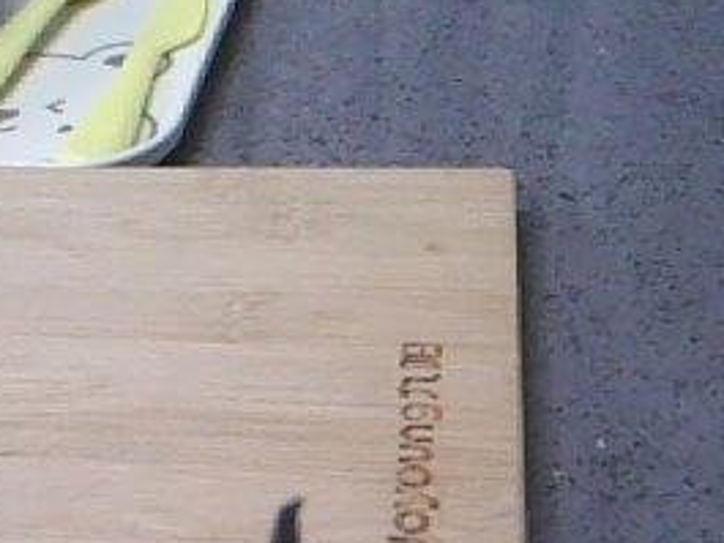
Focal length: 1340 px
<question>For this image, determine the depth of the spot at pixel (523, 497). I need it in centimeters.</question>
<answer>29.4 cm</answer>
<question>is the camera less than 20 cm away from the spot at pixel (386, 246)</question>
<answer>no</answer>
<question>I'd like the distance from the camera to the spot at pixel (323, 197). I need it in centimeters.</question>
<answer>39.3 cm</answer>
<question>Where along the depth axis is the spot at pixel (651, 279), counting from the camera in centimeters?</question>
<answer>38.5 cm</answer>
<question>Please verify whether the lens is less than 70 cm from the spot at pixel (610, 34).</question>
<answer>yes</answer>
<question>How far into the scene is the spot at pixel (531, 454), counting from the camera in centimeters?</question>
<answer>32.8 cm</answer>
